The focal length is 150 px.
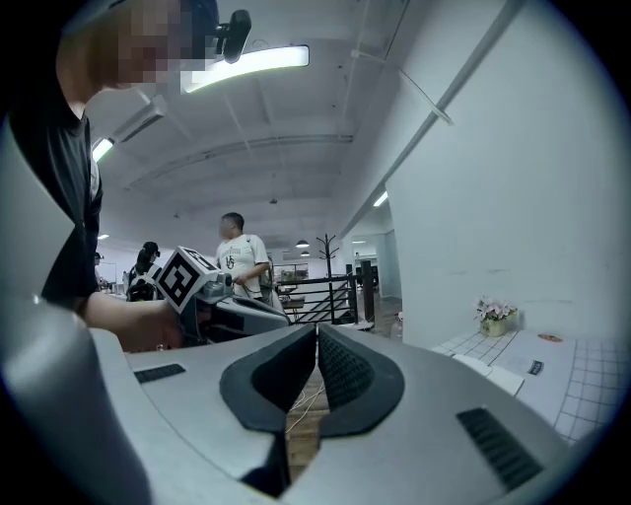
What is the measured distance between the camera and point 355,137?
2.150 meters

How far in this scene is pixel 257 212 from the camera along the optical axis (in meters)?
4.788

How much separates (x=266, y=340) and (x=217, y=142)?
3.197 meters

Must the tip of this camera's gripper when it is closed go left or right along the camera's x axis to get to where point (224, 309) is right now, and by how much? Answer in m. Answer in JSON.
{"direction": "left", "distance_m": 0.112}

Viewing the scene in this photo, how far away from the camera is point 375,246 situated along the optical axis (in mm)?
4615

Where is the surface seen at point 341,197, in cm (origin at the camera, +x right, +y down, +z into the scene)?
(58.7, -132.2, 351.6)

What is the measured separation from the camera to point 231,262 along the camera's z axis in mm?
1333

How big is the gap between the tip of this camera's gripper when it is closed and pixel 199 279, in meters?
0.147

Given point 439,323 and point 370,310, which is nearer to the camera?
point 439,323

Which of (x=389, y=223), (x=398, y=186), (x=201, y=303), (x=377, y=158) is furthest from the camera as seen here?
(x=389, y=223)

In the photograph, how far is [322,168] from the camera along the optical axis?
3.170m

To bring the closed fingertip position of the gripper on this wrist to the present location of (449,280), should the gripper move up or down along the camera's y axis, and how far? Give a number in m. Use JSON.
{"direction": "down", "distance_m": 0.158}

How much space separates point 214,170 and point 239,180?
0.656 meters

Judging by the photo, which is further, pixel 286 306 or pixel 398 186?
pixel 286 306

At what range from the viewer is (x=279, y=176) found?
329.3 centimetres

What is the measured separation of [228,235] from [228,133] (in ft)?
6.263

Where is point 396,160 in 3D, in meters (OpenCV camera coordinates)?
(0.779, -0.898, 1.227)

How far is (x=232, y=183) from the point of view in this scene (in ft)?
10.759

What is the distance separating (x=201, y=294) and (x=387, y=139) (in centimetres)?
192.1

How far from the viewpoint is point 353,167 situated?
96.65 inches

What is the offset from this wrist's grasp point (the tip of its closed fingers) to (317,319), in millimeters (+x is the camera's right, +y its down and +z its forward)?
(9, 1235, 2556)

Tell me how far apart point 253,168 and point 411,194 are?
313.4cm

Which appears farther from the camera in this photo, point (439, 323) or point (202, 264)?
point (439, 323)

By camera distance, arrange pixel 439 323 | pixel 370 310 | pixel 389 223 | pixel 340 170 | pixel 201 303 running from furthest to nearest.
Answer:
1. pixel 389 223
2. pixel 340 170
3. pixel 370 310
4. pixel 439 323
5. pixel 201 303

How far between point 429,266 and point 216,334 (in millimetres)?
1388

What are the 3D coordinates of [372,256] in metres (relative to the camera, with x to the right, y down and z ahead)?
(1.761, 0.186, 4.637)

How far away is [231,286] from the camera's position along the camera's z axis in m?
0.226
